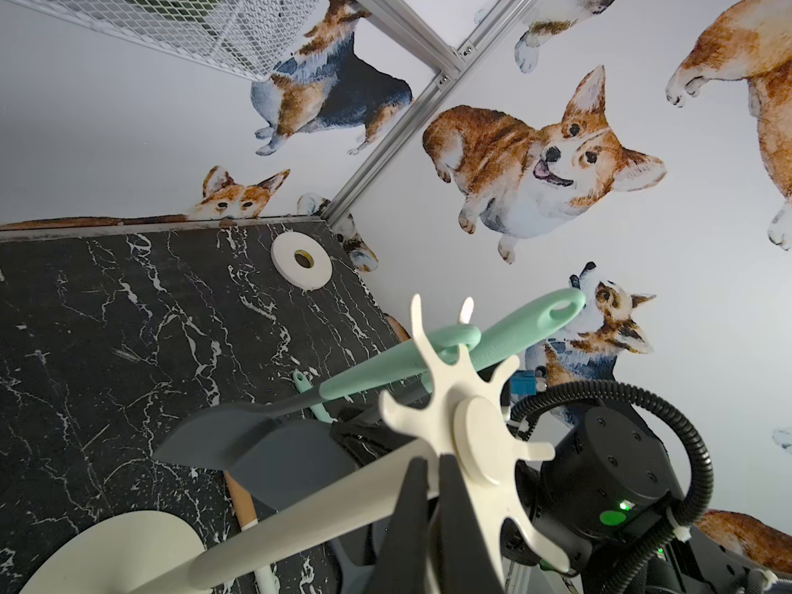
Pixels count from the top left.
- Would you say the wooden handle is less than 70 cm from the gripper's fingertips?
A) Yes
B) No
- A
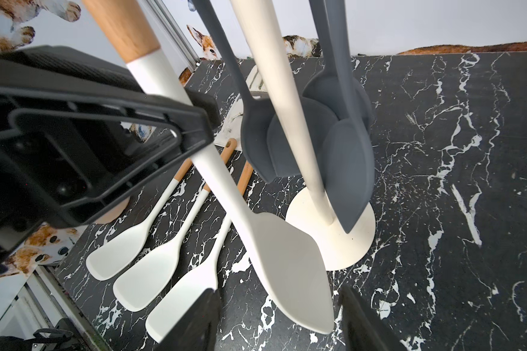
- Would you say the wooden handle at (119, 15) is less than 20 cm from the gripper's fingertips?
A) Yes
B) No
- A
